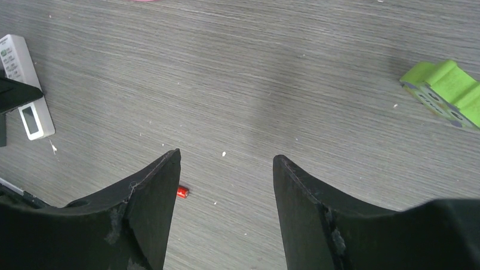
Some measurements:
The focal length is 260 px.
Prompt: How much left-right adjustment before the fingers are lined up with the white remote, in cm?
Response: Left by 30.6cm.

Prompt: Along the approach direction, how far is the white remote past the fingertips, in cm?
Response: ~23.6cm.

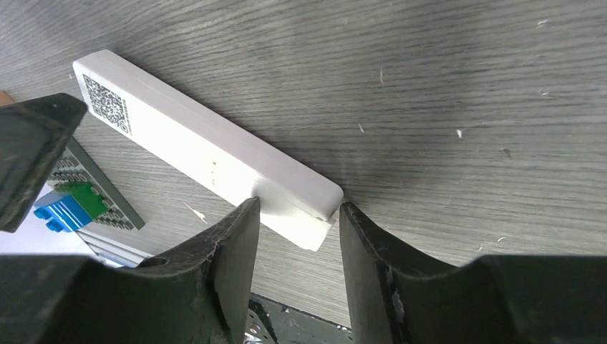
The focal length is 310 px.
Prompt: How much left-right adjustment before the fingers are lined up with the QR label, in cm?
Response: Left by 9.9cm.

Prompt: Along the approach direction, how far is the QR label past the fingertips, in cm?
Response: ~4.7cm.

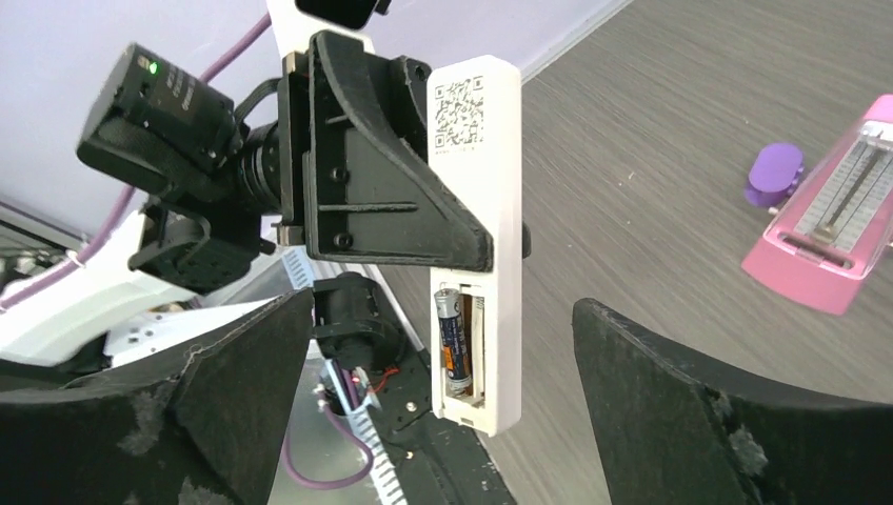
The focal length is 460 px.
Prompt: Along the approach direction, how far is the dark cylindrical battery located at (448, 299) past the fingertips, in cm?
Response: ~2.2cm.

